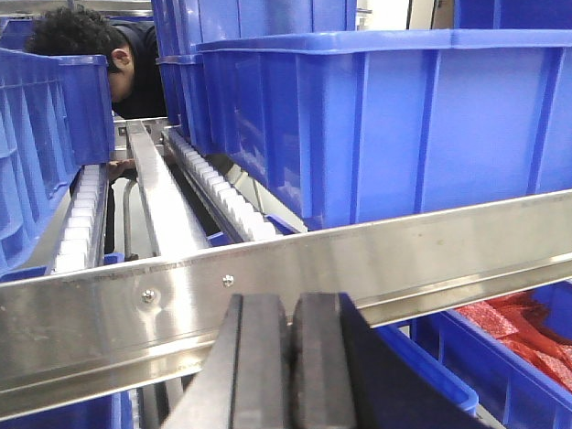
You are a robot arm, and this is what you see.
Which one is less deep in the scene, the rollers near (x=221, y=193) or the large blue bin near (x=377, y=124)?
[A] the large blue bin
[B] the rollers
A

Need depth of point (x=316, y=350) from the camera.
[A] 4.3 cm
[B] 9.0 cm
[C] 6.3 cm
B

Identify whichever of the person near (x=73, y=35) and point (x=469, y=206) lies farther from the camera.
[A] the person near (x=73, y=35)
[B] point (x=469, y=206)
A

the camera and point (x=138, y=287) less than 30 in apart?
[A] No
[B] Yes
B

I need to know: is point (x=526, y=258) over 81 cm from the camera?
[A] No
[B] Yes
A

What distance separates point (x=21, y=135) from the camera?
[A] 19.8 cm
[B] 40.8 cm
B

